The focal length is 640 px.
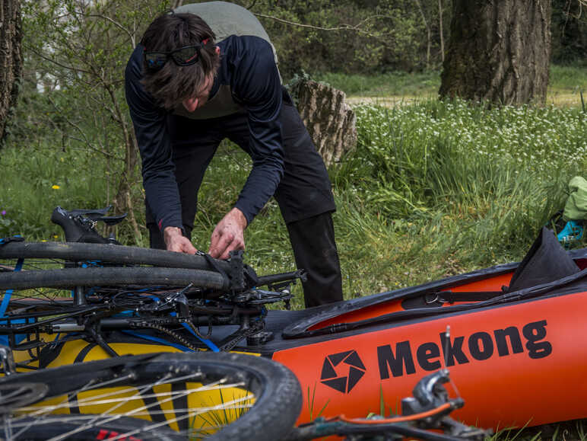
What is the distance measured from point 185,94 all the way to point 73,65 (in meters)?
2.39

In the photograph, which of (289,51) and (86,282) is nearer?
(86,282)

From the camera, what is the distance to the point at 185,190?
3.22 metres

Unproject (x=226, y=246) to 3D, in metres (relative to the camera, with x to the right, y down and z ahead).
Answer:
(-0.26, 0.10, 2.42)

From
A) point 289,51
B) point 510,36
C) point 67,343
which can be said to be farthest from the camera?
point 289,51

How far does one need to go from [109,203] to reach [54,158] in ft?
2.79

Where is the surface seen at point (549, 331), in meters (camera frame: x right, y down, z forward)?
(0.88, 0.38, 2.19)

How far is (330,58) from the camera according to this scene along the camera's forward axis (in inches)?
953

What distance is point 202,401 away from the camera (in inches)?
78.7

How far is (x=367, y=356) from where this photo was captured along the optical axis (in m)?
2.21

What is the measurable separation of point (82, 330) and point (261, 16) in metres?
3.99

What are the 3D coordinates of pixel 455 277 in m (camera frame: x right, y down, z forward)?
(0.73, 0.25, 2.84)

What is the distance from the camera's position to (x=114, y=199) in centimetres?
482

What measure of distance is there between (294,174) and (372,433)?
6.90 feet

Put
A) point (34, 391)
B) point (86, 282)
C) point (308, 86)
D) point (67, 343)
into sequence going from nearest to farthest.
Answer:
point (34, 391) < point (86, 282) < point (67, 343) < point (308, 86)

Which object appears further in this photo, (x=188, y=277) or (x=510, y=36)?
(x=510, y=36)

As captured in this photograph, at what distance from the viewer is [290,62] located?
2214 cm

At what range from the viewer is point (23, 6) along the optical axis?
14.4ft

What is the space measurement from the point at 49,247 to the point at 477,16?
264 inches

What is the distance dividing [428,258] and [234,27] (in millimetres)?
2173

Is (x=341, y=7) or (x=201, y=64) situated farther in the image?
(x=341, y=7)

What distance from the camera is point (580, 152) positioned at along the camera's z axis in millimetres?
5902

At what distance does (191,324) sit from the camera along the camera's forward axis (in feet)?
7.06
